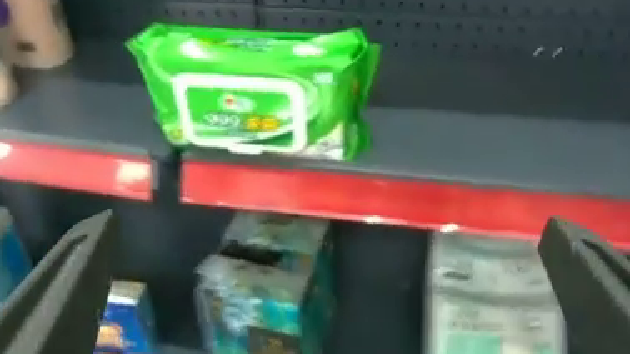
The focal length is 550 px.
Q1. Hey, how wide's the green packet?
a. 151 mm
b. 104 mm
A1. b. 104 mm

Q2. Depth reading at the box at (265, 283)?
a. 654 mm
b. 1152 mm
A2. a. 654 mm

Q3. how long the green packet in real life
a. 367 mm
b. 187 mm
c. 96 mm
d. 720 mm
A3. b. 187 mm

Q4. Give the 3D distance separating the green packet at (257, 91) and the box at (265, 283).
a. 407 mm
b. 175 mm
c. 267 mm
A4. c. 267 mm

